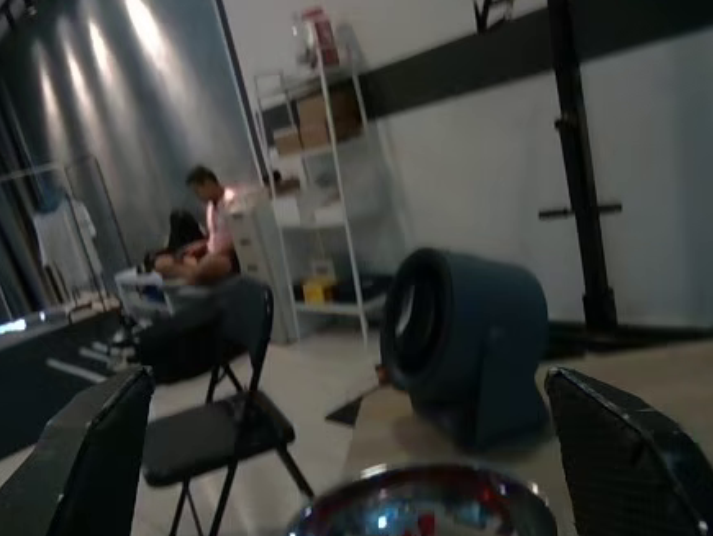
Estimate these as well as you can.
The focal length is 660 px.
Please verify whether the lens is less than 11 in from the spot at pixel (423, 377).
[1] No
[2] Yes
1

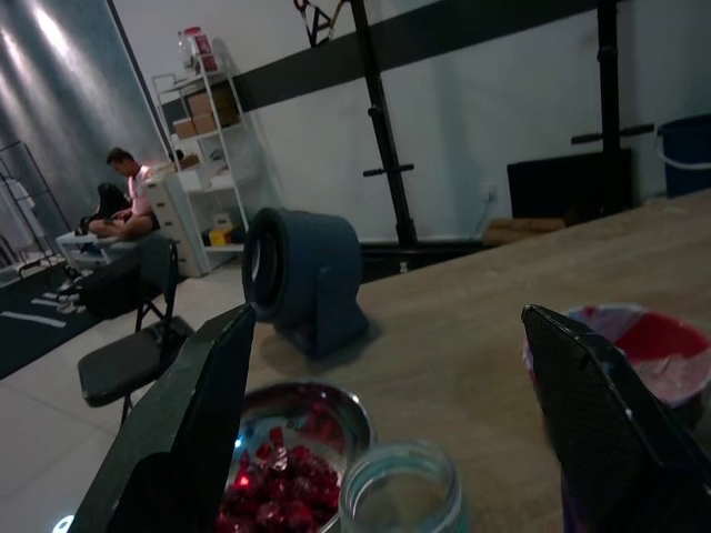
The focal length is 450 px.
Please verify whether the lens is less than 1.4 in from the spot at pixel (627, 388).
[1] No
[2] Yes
1

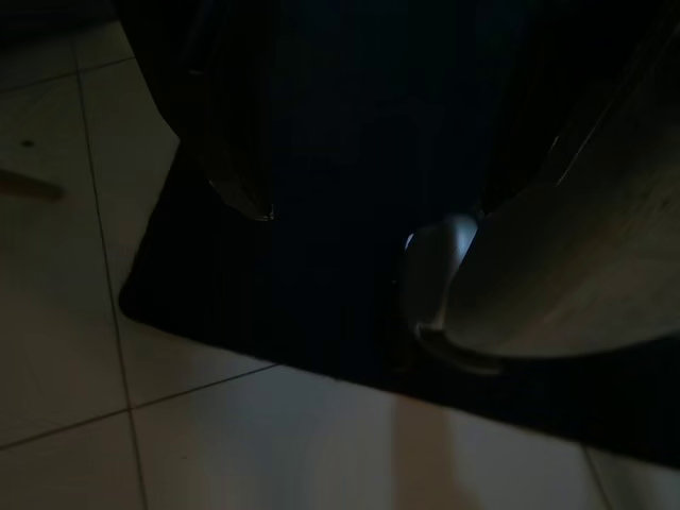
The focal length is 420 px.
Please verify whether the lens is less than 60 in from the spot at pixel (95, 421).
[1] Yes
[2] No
1

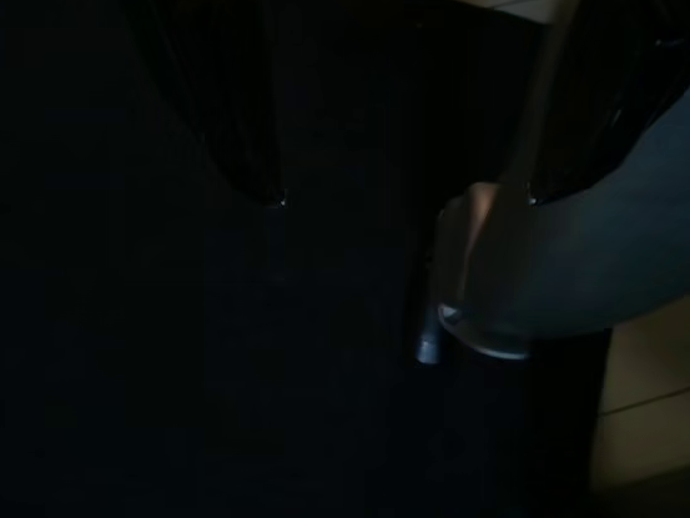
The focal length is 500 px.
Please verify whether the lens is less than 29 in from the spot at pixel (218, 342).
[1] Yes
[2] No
1

